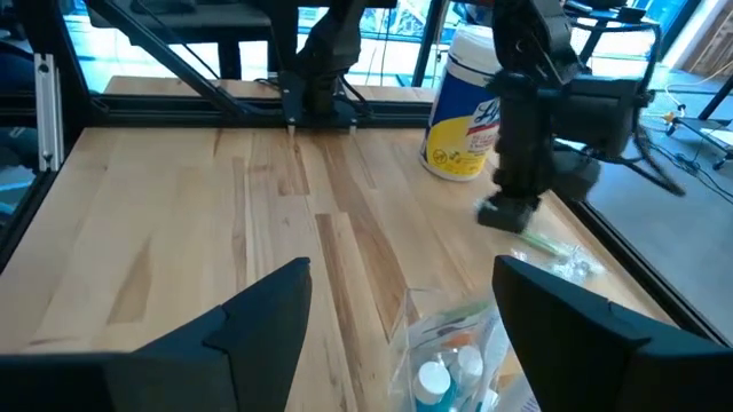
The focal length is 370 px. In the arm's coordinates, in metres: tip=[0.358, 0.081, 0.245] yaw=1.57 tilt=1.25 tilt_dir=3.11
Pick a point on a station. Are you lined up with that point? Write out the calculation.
Station: at (452, 361)
Going straight down, the gripper lands: below the picture
Error right in the picture ≈ 0.066 m
Error up in the picture ≈ 0.068 m
Picture right, in the arm's axes = (cos(yaw), sin(yaw)) = (cos(1.57), sin(1.57)) = (0.001, 1.000)
Picture up, in the arm's axes = (-sin(yaw), cos(yaw)) = (-1.000, 0.001)
Move = error right × picture right + error up × picture up = 0.066 × (0.001, 1.000) + 0.068 × (-1.000, 0.001) = (-0.068, 0.066) m
Target = tip + move = (0.358, 0.081) + (-0.068, 0.066) = (0.290, 0.147) m
Length of the move = √((-0.068)² + 0.066²) = 0.095 m
Lined up (within 0.02 m)? 0.095 ≥ 0.02, so no
